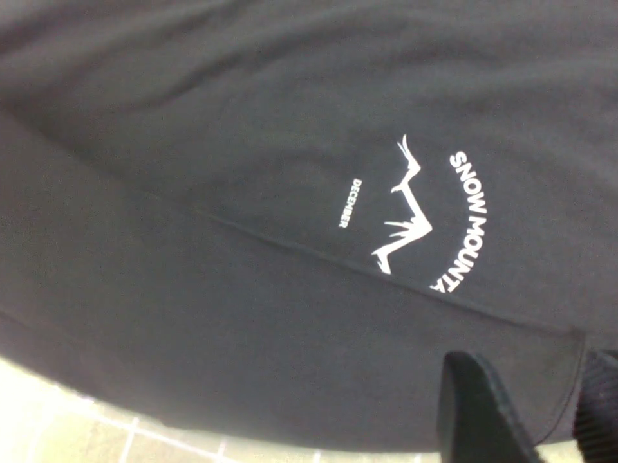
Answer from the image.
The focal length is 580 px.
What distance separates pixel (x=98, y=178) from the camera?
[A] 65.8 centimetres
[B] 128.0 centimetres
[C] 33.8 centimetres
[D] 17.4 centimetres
[C] 33.8 centimetres
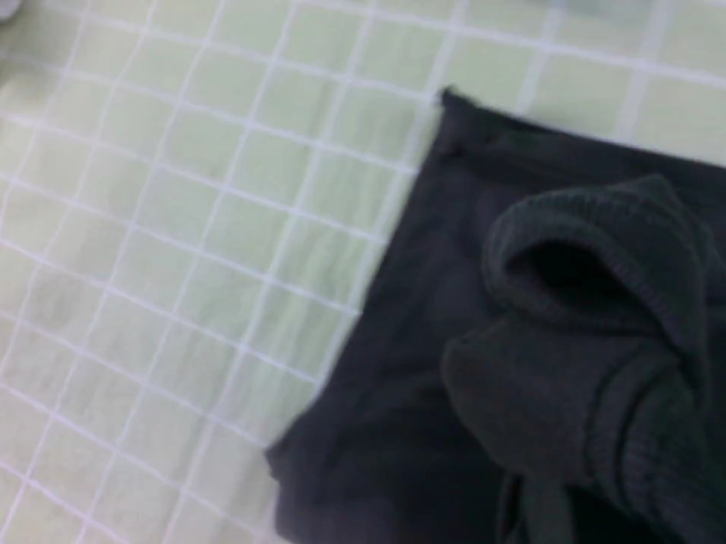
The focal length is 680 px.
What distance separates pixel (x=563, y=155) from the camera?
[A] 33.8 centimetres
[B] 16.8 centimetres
[A] 33.8 centimetres
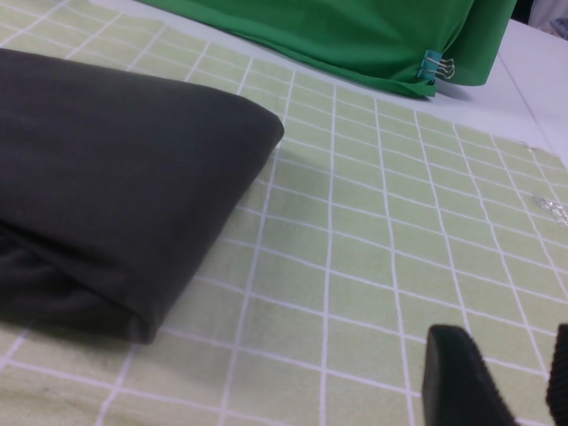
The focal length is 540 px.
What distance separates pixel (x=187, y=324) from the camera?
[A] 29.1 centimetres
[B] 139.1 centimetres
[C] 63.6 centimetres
[A] 29.1 centimetres
